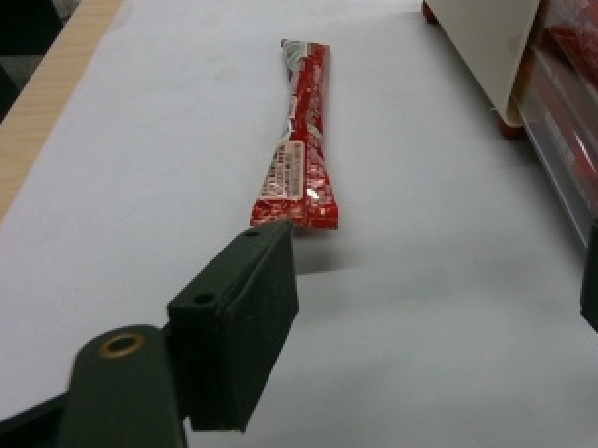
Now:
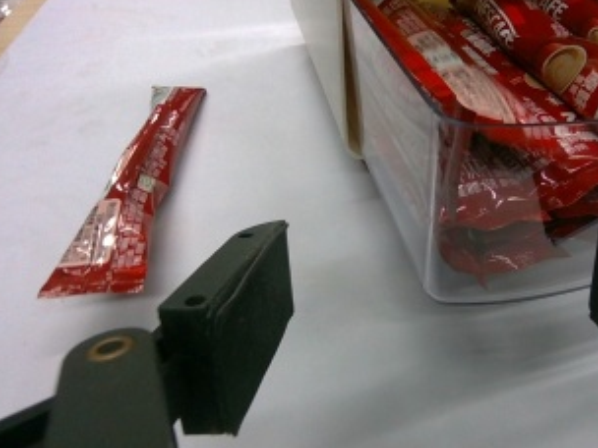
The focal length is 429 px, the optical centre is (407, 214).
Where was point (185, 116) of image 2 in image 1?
[323, 71]
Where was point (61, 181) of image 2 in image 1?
[212, 124]
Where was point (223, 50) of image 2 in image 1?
[335, 11]
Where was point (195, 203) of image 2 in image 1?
[345, 154]
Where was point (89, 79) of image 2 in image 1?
[213, 29]
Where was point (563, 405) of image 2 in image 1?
out of view
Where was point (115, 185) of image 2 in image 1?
[293, 129]
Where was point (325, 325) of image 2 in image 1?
[496, 277]
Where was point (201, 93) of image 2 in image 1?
[329, 50]
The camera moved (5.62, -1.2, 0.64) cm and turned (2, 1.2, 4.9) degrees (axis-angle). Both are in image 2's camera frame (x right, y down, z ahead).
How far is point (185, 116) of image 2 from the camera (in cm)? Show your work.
In image 1: (323, 71)
Lens distortion: small
Without the rotation = (323, 71) rotated by (-2, -1.2, -4.9) degrees = (303, 95)
Parallax in x = 303 - 185 = 118 px
Pixels from centre = 303 - 407 = -104 px
Depth = (focal length × move right - pixels from centre × move ahead) / parallax = (429 × 5.62 - (-104) × 0.64) / 118 = (2410.98 - (-66.56)) / 118 = 2477.54 / 118 = 21.0 cm
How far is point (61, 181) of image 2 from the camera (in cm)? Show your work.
In image 1: (212, 124)
Lens distortion: small
Without the rotation = (212, 124) rotated by (-2, -1.2, -4.9) degrees = (196, 156)
Parallax in x = 196 - 61 = 135 px
Pixels from centre = 196 - 407 = -211 px
Depth = (focal length × move right - pixels from centre × move ahead) / parallax = (429 × 5.62 - (-211) × 0.64) / 135 = (2410.98 - (-135.04)) / 135 = 2546.02 / 135 = 18.9 cm
